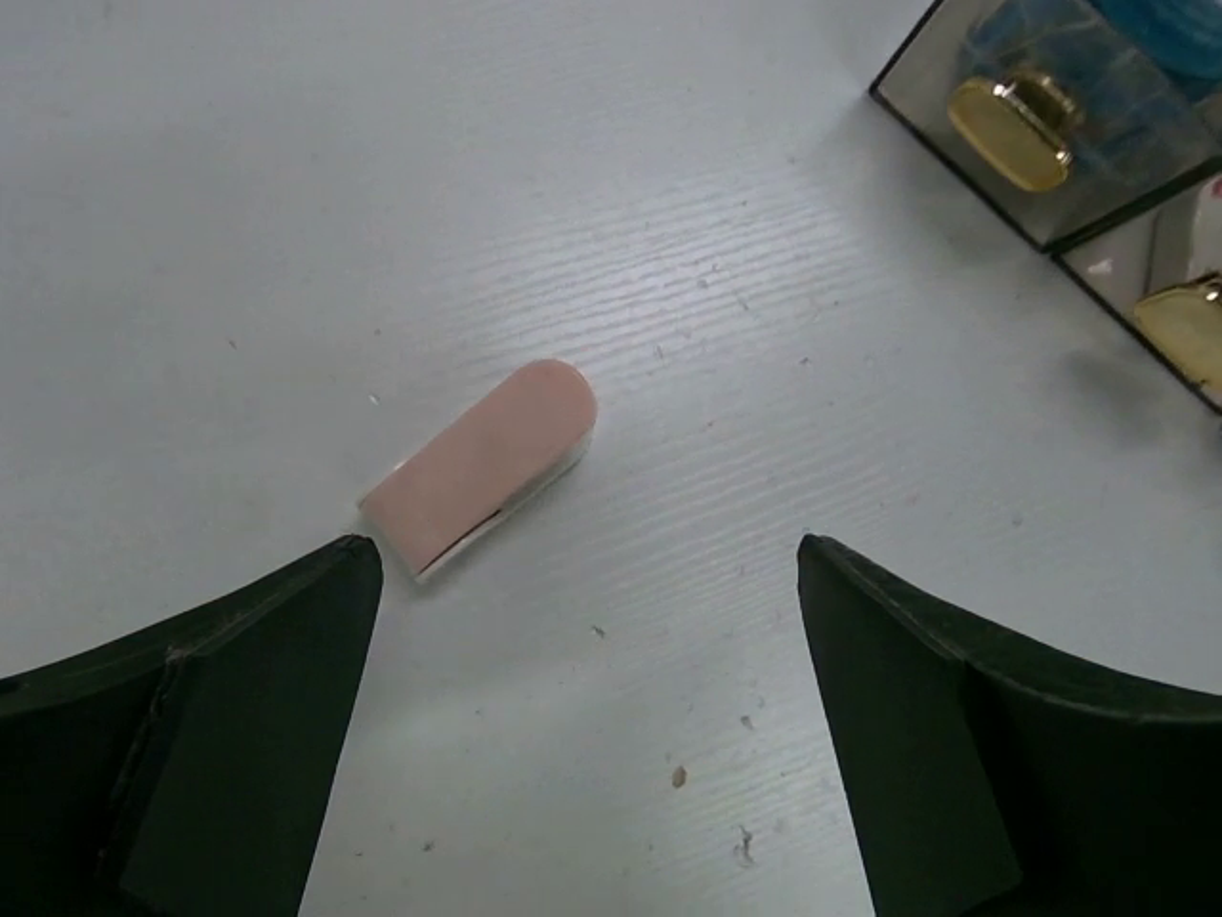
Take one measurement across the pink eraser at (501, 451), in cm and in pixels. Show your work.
Physical span: about 6.1 cm
Endpoints: (390, 542), (587, 383)
Span in the image = sqrt((587 - 390)^2 + (542 - 383)^2) = 253 px
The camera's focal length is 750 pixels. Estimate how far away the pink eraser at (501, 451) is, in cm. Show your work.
Distance = focal length * physical span / span in the image = 750 * 6.1 / 253 = 18.1 cm
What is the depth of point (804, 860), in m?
0.211
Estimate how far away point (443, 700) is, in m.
0.203
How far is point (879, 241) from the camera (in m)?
0.232
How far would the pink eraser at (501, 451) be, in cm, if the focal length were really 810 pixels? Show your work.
Distance = focal length * physical span / span in the image = 810 * 6.1 / 253 = 19.5 cm
